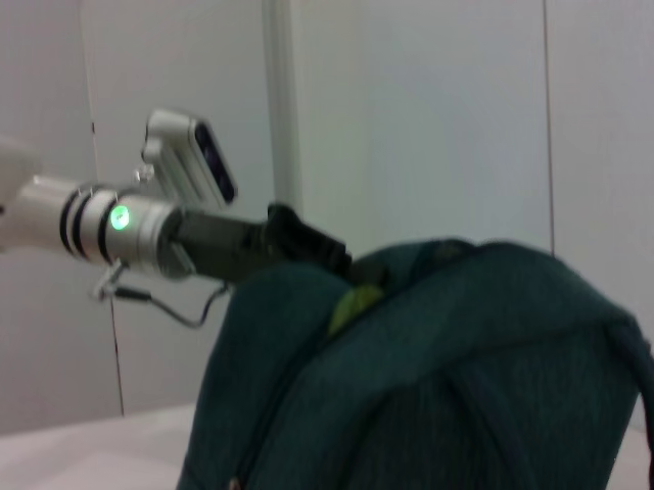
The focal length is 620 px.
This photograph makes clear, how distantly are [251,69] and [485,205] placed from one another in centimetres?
82.2

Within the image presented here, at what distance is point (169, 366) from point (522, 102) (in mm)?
1077

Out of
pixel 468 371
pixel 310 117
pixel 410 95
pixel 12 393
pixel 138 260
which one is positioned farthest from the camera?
pixel 12 393

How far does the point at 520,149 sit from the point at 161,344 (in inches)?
40.82

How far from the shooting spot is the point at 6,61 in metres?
1.29

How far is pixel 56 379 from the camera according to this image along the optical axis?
4.611 feet

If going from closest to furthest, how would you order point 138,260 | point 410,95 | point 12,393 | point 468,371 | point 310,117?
1. point 468,371
2. point 138,260
3. point 410,95
4. point 310,117
5. point 12,393

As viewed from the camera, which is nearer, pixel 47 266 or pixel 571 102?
pixel 571 102

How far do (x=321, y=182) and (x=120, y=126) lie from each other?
494 millimetres

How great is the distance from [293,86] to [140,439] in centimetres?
84.2

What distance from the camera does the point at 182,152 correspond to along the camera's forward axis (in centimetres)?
47.7

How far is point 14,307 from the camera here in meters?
1.36

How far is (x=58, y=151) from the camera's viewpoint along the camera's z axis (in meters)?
1.34

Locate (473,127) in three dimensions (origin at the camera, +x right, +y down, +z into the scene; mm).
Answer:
(157, -136, 699)

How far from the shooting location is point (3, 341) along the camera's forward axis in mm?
1363

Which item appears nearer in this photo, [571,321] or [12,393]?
[571,321]

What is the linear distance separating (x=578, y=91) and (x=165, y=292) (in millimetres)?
1070

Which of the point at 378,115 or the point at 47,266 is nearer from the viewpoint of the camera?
the point at 378,115

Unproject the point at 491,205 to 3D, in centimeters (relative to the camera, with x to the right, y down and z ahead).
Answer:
(17.4, -4.7, 68.8)

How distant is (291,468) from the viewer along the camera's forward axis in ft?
0.76

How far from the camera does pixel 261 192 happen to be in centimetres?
139.2

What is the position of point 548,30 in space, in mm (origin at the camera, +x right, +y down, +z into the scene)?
(199, -203, 582)

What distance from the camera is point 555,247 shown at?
60.9 centimetres
